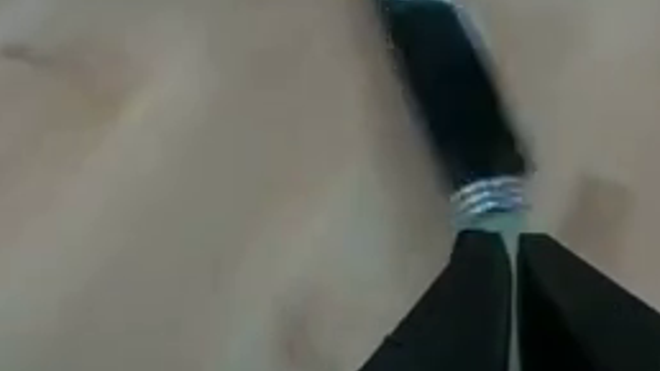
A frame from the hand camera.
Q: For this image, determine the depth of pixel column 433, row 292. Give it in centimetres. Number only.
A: 8.6
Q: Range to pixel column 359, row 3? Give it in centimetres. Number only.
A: 18.9
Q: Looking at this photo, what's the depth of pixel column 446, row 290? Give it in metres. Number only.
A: 0.086
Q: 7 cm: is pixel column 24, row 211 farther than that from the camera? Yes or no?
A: Yes.
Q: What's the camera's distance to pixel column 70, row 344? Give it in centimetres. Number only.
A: 14.5
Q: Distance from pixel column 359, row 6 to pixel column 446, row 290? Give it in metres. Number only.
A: 0.115
